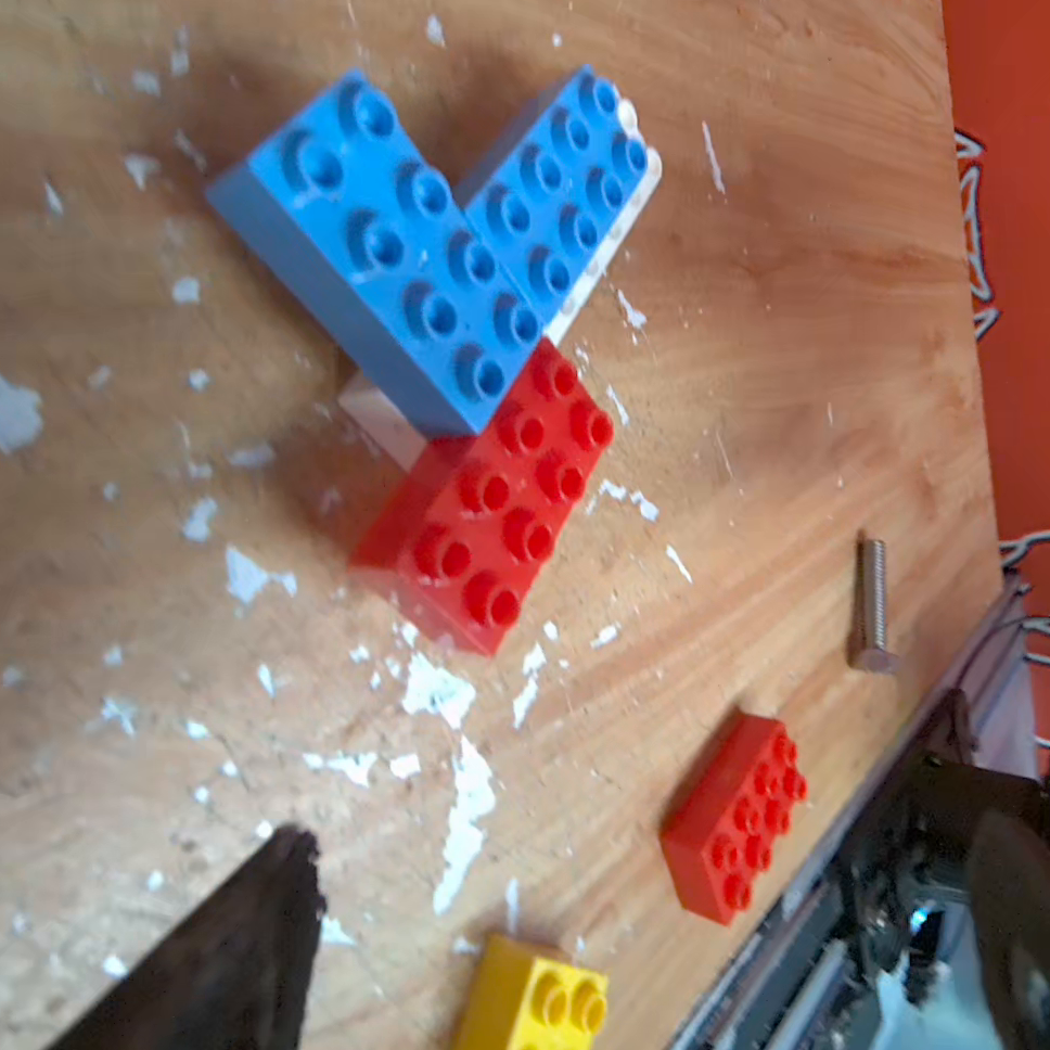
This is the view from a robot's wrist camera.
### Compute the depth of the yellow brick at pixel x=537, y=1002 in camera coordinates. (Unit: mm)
The depth is 179 millimeters.

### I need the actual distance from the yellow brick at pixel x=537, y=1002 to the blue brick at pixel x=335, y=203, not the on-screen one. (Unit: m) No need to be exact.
Somewhere around 0.18 meters.

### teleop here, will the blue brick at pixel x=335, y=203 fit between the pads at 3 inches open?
Yes.

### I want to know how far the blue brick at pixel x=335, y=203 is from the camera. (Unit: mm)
132 millimeters or so.

